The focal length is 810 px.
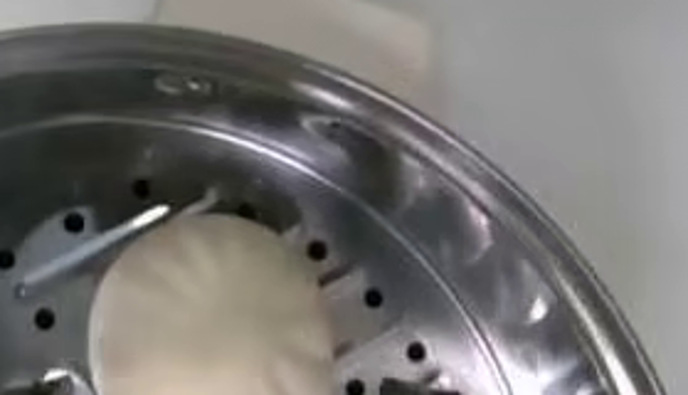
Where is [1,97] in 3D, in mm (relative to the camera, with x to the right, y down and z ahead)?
(-95, -28, 211)

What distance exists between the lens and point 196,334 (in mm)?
227

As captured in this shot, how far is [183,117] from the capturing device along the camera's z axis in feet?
0.835

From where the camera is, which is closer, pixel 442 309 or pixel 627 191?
pixel 442 309

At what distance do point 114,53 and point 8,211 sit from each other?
0.265 feet

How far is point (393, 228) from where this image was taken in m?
0.274

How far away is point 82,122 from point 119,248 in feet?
0.142

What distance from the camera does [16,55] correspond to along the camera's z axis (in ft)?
0.626

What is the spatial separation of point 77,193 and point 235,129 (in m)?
0.056

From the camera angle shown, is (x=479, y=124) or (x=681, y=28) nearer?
(x=479, y=124)

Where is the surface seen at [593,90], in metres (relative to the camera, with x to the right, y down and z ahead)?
(0.142, -0.063, 0.509)

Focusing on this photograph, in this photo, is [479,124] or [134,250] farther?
[479,124]

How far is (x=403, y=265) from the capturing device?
0.282 meters

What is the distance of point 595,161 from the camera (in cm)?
50.0

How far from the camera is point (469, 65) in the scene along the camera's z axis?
488mm

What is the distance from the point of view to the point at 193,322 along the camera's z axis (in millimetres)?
227

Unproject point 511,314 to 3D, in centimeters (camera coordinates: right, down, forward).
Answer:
(4.9, 3.6, 26.0)

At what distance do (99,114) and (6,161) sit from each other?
3.5 cm

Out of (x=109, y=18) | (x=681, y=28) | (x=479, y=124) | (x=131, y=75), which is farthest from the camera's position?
(x=681, y=28)

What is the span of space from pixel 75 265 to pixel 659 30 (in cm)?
41.0

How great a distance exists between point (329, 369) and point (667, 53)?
1.228ft

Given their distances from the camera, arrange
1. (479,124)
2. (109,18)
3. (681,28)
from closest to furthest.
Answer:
(109,18) < (479,124) < (681,28)

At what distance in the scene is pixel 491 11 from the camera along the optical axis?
19.66 inches
